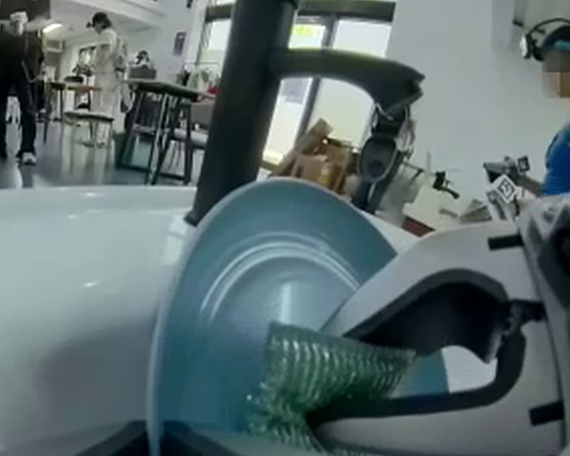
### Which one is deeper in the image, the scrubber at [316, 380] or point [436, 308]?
That's point [436, 308].

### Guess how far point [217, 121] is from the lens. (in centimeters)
19.2 centimeters.

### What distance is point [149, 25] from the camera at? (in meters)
I'd say 4.777 meters.

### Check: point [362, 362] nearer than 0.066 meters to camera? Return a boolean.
False

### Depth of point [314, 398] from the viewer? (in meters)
Approximately 0.120 meters.

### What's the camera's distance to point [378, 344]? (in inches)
I'd estimate 5.8 inches.

